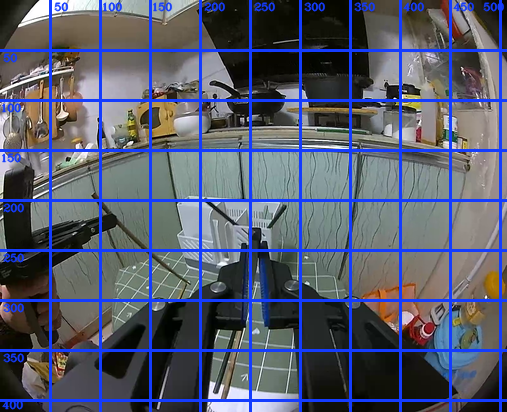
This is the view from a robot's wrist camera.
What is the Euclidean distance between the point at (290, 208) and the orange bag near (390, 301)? 53.7cm.
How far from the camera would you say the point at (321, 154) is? 60.3cm.
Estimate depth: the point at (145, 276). 45.1cm.
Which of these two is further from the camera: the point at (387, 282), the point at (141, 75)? The point at (141, 75).
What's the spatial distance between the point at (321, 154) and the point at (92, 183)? 88.6cm.
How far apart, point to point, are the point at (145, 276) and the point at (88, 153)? 55.8cm.
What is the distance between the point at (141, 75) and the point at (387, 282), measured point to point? 203.1cm.
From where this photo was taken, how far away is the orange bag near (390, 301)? 50.2cm.
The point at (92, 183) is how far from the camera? 60.1cm.
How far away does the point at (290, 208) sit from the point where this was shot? 73.2cm.
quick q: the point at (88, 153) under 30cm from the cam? No.
